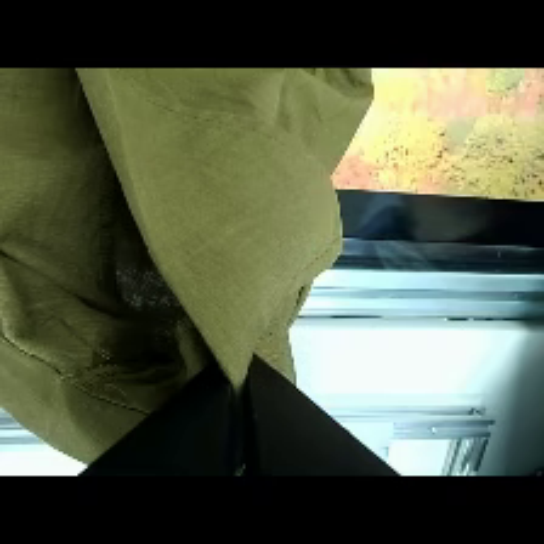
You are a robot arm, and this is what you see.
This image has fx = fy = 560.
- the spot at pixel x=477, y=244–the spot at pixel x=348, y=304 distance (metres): 0.126
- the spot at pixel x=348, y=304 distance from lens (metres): 0.492
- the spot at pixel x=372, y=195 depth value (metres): 0.453
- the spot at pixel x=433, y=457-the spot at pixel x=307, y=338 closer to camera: spot at pixel x=307, y=338
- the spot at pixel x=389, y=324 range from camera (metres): 0.508
